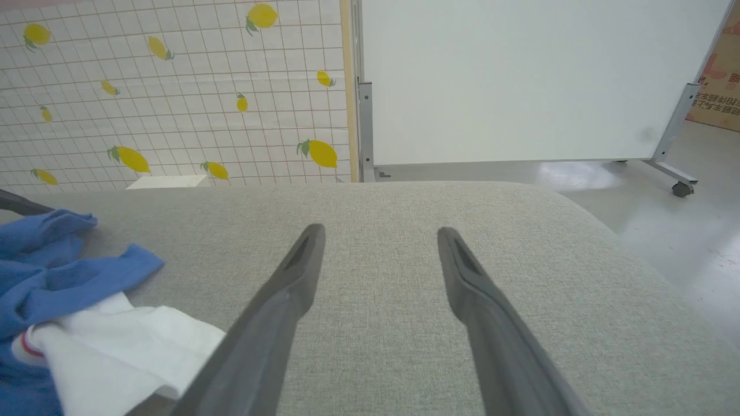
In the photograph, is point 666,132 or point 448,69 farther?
point 666,132

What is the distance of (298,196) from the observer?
351 millimetres

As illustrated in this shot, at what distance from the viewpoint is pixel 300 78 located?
747 mm

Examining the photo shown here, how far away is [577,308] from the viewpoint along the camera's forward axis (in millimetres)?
197

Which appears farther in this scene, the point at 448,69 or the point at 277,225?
the point at 448,69

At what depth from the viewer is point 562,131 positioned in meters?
1.021

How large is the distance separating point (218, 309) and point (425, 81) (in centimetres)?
91.3

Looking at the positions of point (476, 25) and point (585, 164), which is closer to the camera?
point (476, 25)

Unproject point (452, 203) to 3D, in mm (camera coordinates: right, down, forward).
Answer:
(93, -4, 320)

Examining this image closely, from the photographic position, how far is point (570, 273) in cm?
22.6

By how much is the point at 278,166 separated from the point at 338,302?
75.6 centimetres

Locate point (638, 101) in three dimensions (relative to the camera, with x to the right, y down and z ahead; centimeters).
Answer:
(94.3, -36.9, 96.2)

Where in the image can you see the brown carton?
(716,92)

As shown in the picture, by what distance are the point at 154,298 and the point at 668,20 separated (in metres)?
1.411

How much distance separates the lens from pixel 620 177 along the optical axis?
3.765 feet

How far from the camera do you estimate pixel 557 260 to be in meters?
0.238

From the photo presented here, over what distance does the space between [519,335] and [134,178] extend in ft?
3.823

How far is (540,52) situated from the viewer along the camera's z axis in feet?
2.883
